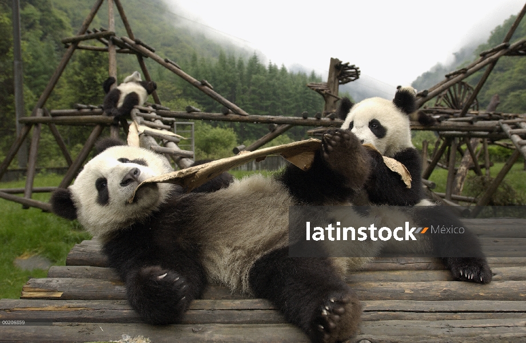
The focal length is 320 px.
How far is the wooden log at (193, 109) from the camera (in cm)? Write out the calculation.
Opposite edges: (185, 110), (200, 109)
Physical size ≈ 24.5 cm
Size in the image = √((200 − 185)² + (110 − 109)²) = 15 px
Depth = focal length × physical size ÷ size in the image = 320 × 24.5 ÷ 15 = 522.7 cm
